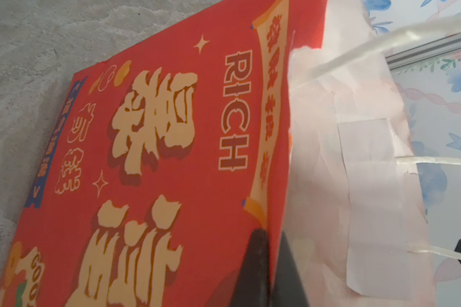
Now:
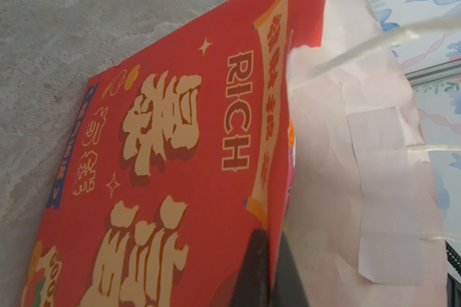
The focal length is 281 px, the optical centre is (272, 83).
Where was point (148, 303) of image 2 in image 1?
moved
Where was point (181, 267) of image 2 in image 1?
moved
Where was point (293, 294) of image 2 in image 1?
on the gripper
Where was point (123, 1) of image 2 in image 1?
out of view
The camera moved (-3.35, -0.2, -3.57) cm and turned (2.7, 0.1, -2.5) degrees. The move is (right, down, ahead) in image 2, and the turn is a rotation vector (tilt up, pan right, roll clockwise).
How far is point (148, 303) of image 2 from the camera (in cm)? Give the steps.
Match in image 1: it moved, so can't triangulate
Depth: about 11.6 cm
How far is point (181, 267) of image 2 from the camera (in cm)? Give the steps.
Match in image 1: it moved, so can't triangulate
Depth: about 11.1 cm
